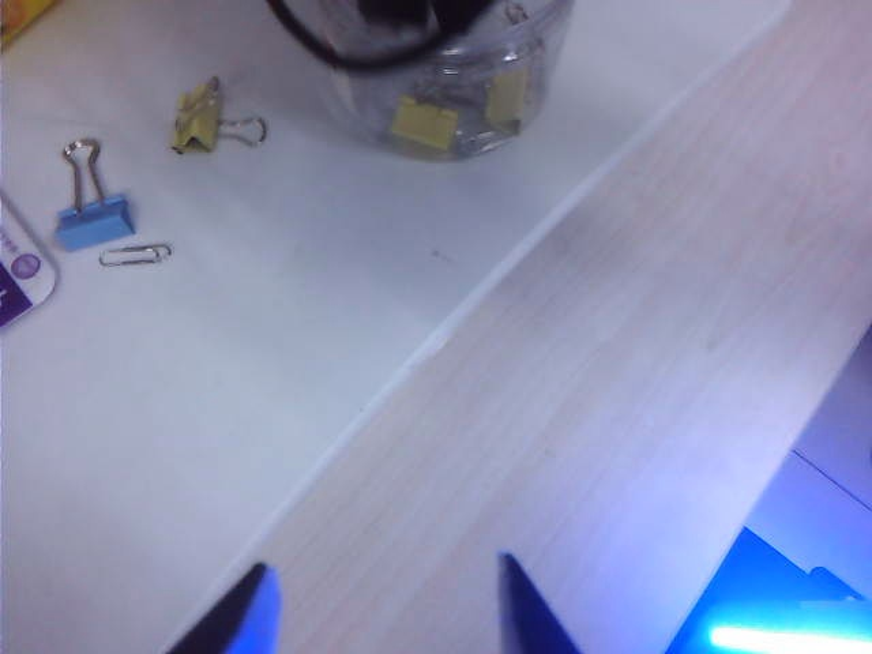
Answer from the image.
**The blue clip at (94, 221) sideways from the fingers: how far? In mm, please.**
My estimate is 130 mm left.

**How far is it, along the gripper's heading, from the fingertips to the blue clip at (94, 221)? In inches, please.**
About 6.6 in.

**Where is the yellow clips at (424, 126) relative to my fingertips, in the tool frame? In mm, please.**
Shift 3 mm left, 27 mm up and 209 mm forward.

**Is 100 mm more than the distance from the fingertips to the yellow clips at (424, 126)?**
no

